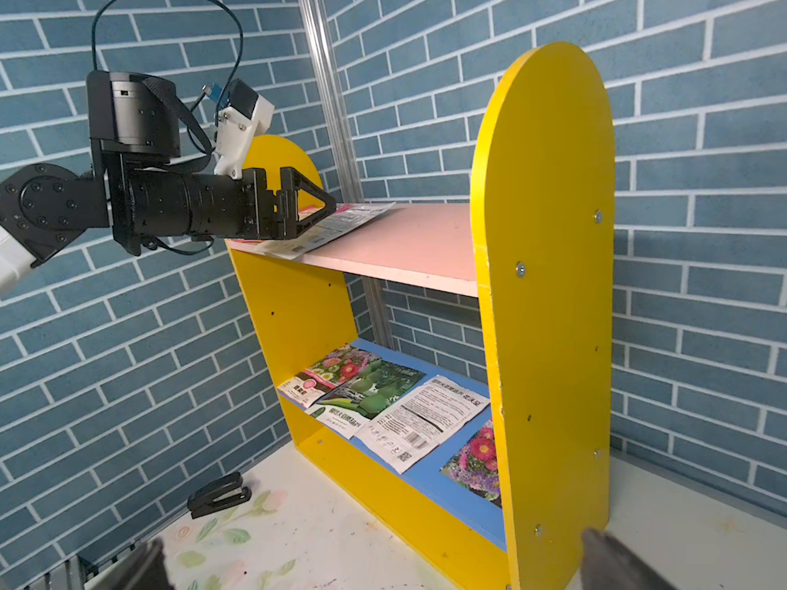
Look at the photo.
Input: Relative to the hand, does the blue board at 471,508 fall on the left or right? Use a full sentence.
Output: The blue board at 471,508 is positioned to the gripper's right.
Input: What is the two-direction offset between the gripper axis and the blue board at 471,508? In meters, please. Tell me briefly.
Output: Shift 0.116 meters to the right and 0.297 meters down.
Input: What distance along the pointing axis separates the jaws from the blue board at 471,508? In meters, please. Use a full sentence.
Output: Along the tool axis, the blue board at 471,508 sits beyond the tool tip by 0.262 meters.
